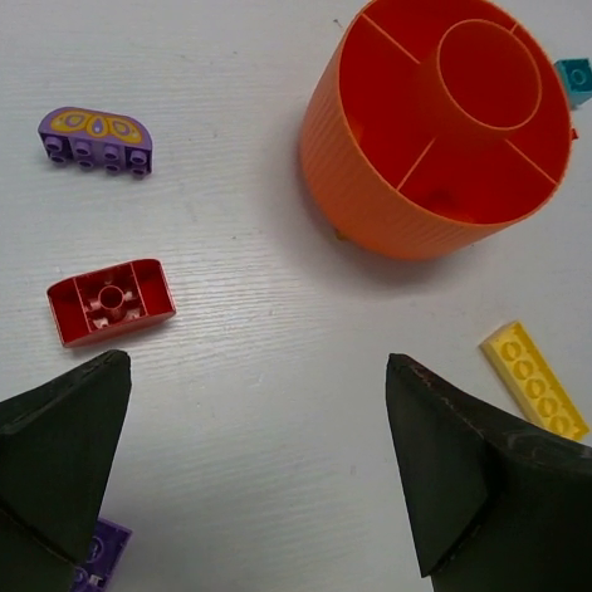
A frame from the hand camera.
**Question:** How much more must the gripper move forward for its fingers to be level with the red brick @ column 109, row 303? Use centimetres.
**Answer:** 8.8 centimetres

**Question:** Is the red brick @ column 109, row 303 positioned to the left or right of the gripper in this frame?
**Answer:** left

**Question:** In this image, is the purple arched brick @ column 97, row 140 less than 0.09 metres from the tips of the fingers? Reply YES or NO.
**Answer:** NO

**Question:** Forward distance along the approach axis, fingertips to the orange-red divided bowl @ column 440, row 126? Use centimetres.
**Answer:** 15.2 centimetres

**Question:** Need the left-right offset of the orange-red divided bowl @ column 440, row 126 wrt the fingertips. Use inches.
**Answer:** right: 3.6 inches

